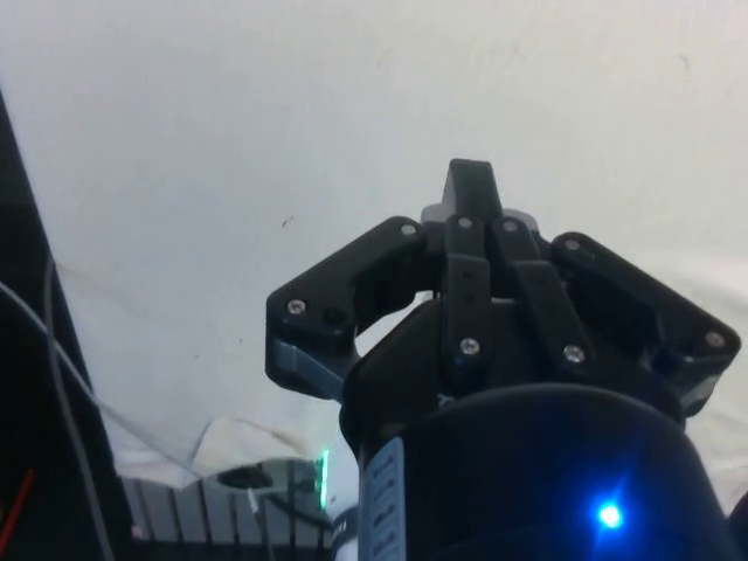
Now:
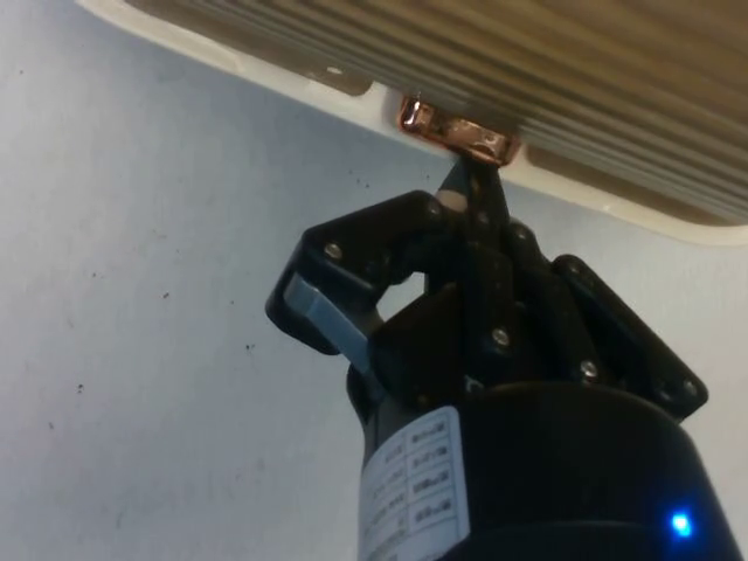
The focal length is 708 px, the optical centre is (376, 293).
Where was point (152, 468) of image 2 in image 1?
[431, 19]
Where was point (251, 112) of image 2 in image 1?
out of view
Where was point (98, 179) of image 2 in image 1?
out of view
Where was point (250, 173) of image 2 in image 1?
out of view
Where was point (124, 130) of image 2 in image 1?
out of view
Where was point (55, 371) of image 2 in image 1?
out of view
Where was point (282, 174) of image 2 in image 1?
out of view
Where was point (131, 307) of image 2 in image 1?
out of view
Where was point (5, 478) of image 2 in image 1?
out of view
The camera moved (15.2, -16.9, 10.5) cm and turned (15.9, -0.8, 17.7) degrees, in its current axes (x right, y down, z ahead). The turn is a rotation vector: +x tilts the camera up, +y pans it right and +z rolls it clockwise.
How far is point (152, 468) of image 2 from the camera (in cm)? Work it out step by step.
Match in image 1: (431, 19)
Lens distortion: small
Without the rotation = (431, 19) rotated by (-15.9, 0.8, -17.7) degrees = (386, 220)
Parallax in y = 220 − 468 = -248 px
Pixels from centre = 220 − 293 = -73 px
Depth = (focal length × move down − pixels from centre × move ahead) ÷ parallax = (708 × (-16.9) − (-73) × 10.5) ÷ (-248) = (-11965.2 − (-766.5)) ÷ (-248) = -11198.7 ÷ (-248) = 45.2 cm
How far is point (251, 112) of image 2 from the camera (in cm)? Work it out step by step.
Match in image 1: out of view, so can't triangulate
Depth by eye ≈ 37.8 cm
